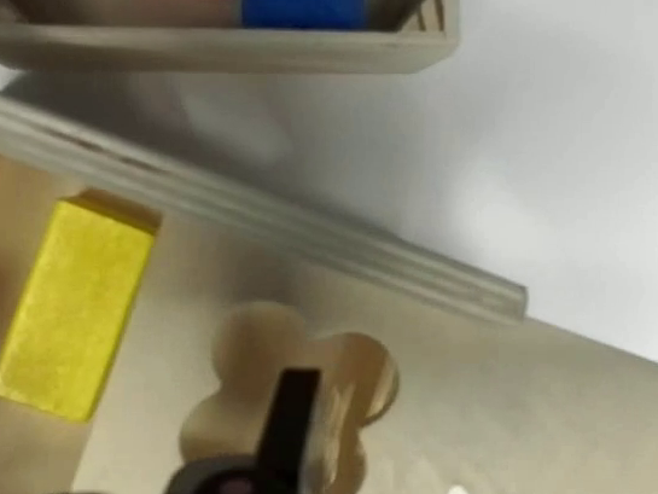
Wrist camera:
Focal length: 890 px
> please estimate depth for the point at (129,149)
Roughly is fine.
Roughly 17 cm from the viewpoint.
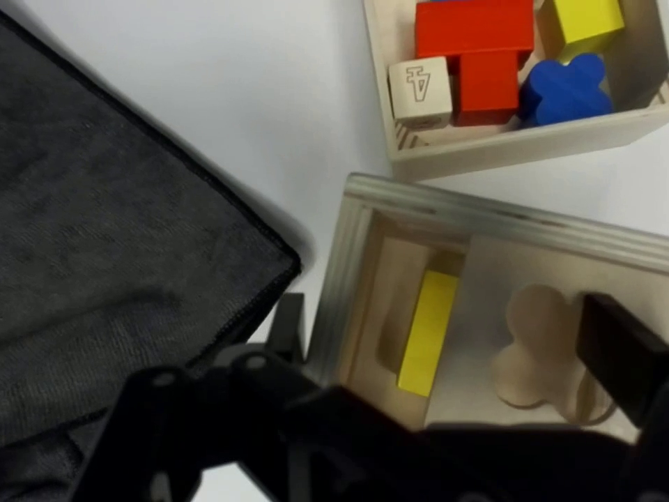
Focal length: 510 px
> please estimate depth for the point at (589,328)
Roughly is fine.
Roughly 15 cm from the viewpoint.
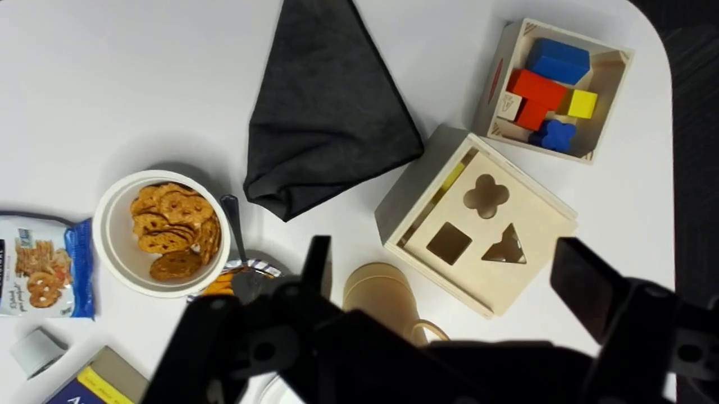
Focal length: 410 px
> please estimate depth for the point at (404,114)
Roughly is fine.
Roughly 50 cm from the viewpoint.
